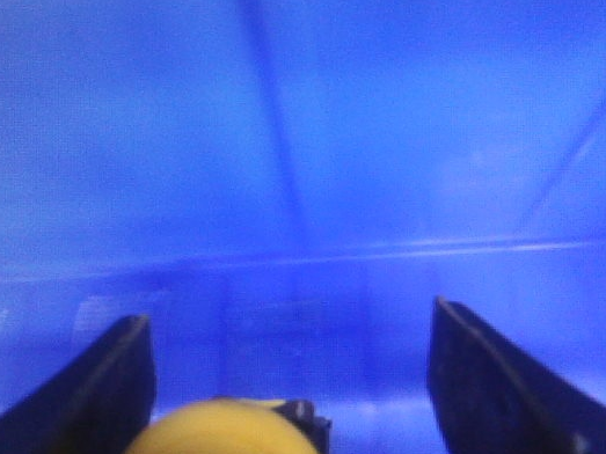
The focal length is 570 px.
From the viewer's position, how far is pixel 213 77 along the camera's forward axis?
101 millimetres

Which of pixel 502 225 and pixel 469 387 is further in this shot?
pixel 502 225

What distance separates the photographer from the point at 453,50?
9.9cm

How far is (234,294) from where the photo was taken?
184mm

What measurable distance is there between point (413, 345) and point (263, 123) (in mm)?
93

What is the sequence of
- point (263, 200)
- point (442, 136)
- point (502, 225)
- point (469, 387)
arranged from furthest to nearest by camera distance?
point (502, 225) > point (263, 200) > point (442, 136) > point (469, 387)

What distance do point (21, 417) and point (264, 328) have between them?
0.11 m

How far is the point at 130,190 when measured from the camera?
0.449 feet

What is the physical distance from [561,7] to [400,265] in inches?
4.12

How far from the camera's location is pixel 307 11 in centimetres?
8.9

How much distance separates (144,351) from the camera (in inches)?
4.26

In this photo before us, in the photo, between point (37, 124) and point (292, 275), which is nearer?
point (37, 124)

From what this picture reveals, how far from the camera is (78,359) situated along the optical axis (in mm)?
93

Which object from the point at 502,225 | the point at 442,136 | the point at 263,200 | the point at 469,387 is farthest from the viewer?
the point at 502,225

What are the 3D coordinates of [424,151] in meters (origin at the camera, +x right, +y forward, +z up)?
(0.027, 0.128, 0.017)

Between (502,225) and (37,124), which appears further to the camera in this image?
(502,225)

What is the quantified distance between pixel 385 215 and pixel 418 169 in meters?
0.03

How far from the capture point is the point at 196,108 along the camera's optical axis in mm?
109

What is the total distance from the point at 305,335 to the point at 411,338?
0.03m

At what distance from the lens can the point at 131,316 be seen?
0.11m

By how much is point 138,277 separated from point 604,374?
0.14m

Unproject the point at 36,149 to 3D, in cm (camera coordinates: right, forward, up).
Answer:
(-5.6, 11.8, 1.6)

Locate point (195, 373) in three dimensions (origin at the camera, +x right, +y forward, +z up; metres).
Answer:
(-0.033, 0.178, -0.045)
